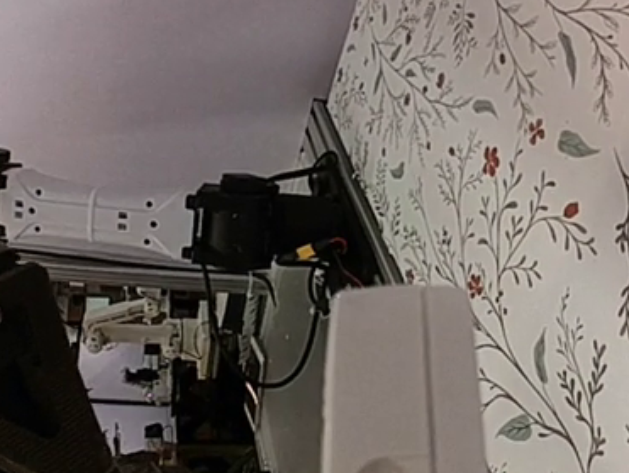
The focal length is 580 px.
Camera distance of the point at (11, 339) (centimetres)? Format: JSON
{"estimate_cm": 15.7}
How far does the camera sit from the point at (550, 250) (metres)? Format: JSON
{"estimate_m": 0.280}
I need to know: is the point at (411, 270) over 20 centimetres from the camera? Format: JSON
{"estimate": true}
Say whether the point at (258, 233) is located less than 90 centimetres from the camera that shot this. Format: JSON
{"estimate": true}
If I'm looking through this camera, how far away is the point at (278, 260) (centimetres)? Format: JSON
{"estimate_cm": 56.3}
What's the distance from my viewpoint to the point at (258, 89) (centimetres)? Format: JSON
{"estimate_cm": 70.9}
